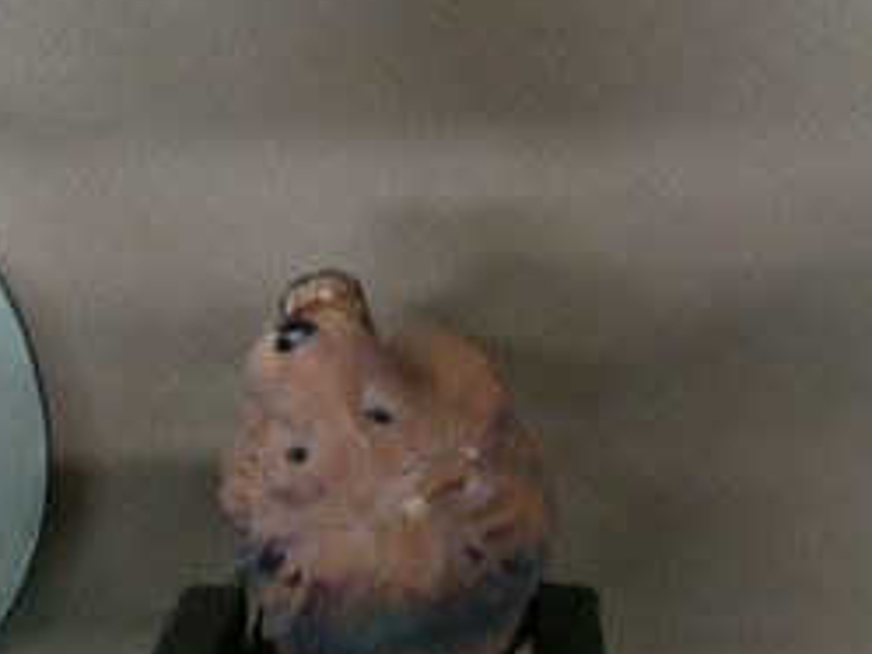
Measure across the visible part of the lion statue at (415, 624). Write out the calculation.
Real size ≈ 2.6 cm
Edge pixels: (253, 624), (520, 624)
Size in the image = 520 - 253 = 267 px
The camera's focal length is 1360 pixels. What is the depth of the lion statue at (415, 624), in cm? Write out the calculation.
Distance from the camera = focal length · real size / size in the image = 1360 · 2.6 / 267 = 13.2 cm
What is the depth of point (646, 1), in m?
0.18
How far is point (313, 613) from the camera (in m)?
0.13
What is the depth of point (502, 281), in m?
0.20
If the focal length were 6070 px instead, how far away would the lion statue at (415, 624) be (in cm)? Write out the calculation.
Distance from the camera = focal length · real size / size in the image = 6070 · 2.6 / 267 = 59.1 cm
